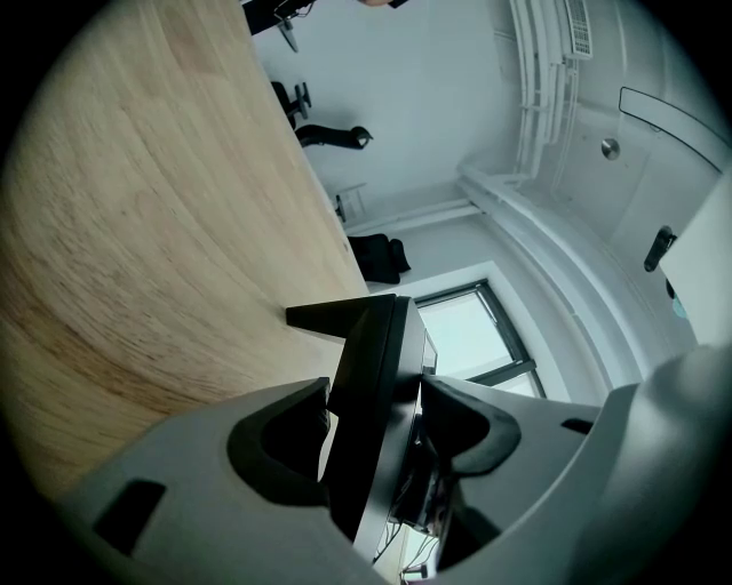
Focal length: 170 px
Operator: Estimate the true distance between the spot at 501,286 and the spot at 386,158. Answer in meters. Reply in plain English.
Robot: Best guess: 1.7 m.
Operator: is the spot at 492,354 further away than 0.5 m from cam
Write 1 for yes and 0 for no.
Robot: 1
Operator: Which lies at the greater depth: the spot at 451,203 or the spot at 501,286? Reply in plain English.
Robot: I'd go with the spot at 451,203.
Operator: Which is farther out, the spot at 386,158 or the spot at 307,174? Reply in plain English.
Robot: I think the spot at 386,158.
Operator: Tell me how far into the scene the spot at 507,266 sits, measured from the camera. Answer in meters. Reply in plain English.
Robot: Looks like 1.4 m.
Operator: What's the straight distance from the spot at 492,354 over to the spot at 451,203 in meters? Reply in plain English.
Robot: About 1.6 m, straight-line.
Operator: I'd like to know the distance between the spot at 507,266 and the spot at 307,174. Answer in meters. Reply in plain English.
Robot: It comes to 1.8 m.
